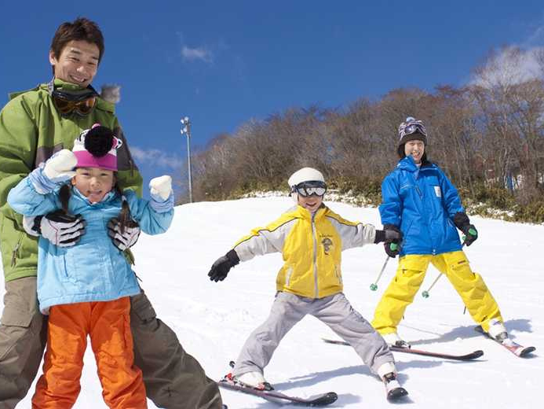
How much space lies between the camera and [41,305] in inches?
84.2

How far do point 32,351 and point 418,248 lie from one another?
318 centimetres

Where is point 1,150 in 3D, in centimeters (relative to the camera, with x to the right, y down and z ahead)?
(-118, -23, 217)

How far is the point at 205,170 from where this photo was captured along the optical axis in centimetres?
3305

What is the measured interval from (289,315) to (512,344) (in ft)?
6.33

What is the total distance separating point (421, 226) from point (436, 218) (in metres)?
0.17

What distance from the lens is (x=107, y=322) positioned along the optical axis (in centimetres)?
224

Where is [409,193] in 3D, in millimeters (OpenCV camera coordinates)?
(1223, -94, 4481)

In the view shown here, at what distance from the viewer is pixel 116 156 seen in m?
2.35

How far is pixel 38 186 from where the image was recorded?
79.4 inches

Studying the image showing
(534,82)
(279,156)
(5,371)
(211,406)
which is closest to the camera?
(5,371)

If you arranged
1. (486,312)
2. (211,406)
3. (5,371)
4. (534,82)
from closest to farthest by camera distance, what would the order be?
(5,371) → (211,406) → (486,312) → (534,82)

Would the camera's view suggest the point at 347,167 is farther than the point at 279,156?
No

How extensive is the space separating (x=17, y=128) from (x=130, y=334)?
1061mm

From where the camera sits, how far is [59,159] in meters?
1.96

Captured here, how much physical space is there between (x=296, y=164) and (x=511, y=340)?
2270cm

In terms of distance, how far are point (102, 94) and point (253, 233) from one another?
134 centimetres

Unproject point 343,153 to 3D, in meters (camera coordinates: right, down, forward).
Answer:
(3.41, -2.42, 24.04)

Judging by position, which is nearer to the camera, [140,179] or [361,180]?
[140,179]

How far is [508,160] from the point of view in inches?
715

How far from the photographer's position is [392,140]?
2240 cm

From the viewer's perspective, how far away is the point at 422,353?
397cm
